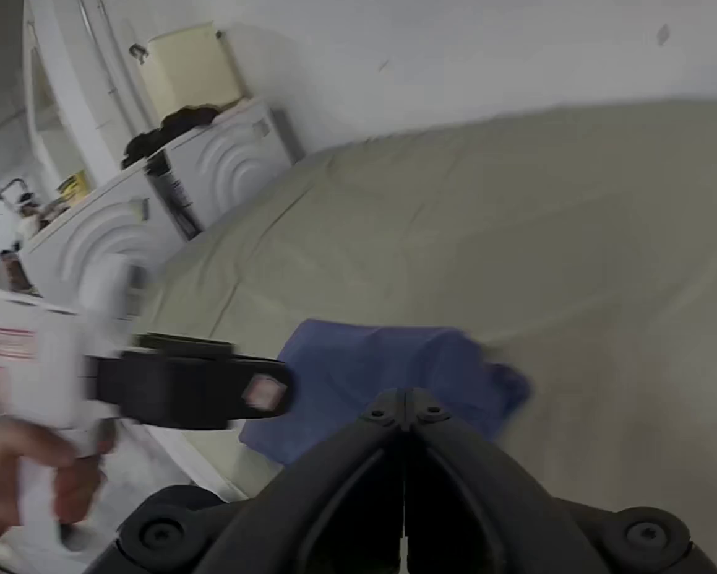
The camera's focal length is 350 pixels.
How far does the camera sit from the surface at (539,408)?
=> Around 25.7 centimetres.
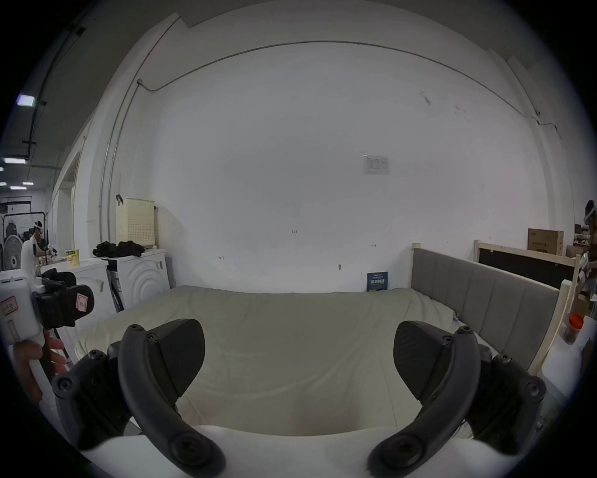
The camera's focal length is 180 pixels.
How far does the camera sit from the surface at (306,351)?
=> Around 61.5 centimetres.
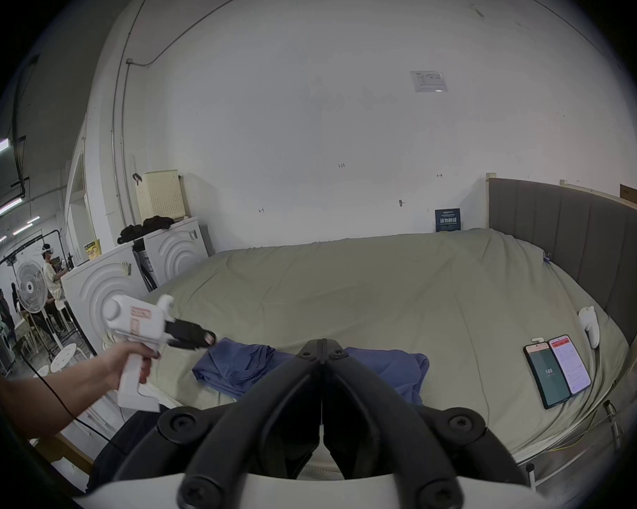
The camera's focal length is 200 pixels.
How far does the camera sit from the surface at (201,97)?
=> Around 123.4 centimetres.
